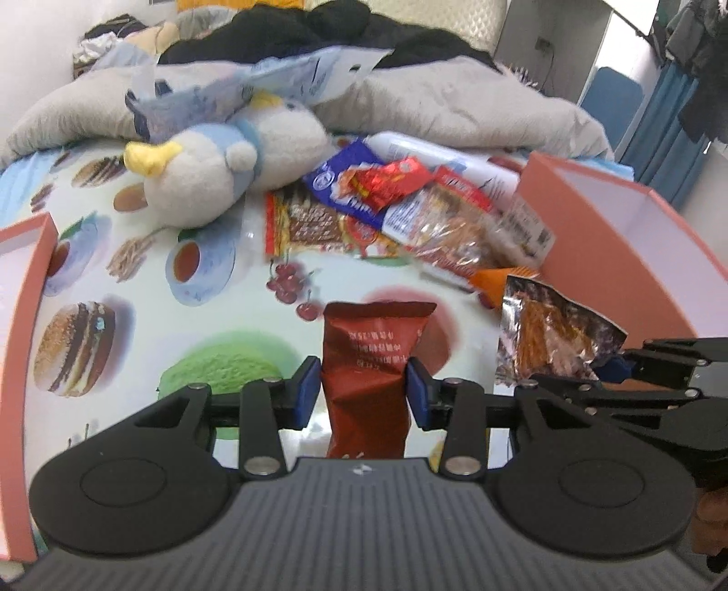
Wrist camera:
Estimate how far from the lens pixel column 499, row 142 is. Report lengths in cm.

It's 57.4cm away.

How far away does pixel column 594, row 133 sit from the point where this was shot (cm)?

I'd estimate 71.0cm.

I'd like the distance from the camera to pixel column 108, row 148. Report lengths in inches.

16.2in, roughly.

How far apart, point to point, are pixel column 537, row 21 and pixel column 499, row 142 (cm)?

My estimate is 185.5cm.

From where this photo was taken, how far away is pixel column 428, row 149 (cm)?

42.3cm.

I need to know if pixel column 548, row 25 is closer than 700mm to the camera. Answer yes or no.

No.

